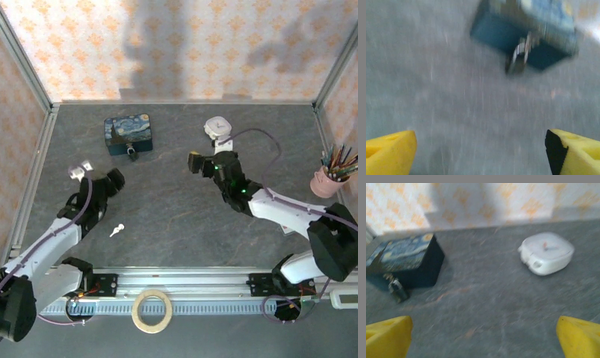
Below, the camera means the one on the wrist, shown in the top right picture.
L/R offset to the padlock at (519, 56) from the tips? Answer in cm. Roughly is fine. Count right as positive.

7

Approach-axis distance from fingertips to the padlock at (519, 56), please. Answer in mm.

183

